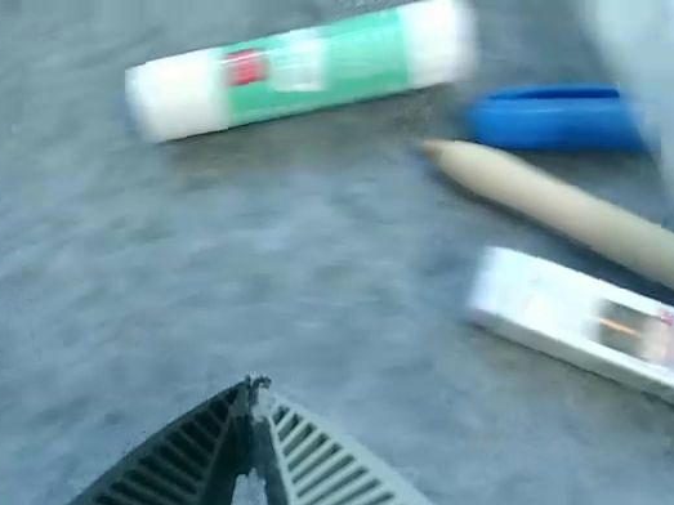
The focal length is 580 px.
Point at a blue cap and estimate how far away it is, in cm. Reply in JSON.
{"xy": [553, 119], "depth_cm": 14.8}
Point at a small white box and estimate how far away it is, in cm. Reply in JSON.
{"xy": [579, 323], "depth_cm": 13.6}
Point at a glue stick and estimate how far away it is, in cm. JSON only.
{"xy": [302, 62], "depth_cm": 15.2}
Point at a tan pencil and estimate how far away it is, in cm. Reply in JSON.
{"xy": [579, 213], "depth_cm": 14.3}
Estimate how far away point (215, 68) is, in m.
0.153
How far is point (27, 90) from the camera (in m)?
0.172
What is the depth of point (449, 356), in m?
0.144
